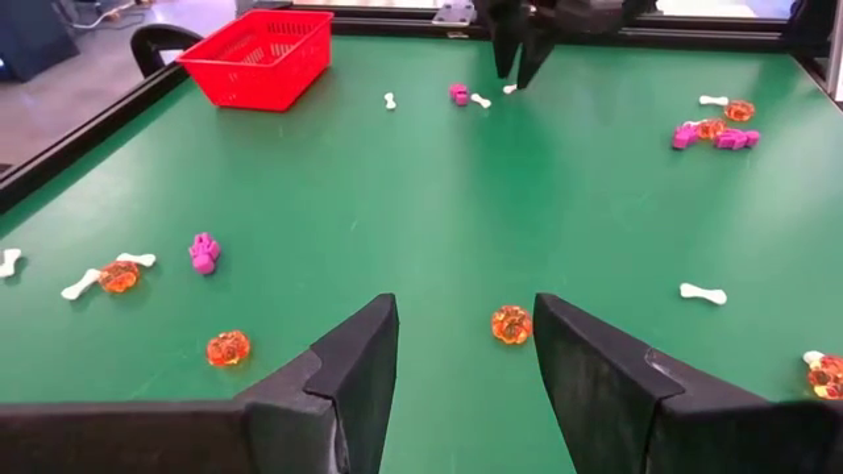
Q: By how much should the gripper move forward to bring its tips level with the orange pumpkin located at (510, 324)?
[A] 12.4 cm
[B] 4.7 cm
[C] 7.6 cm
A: A
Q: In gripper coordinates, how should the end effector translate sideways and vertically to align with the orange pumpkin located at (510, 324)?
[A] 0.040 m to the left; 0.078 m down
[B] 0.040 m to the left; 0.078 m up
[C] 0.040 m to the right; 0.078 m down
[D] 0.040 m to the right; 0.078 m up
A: C
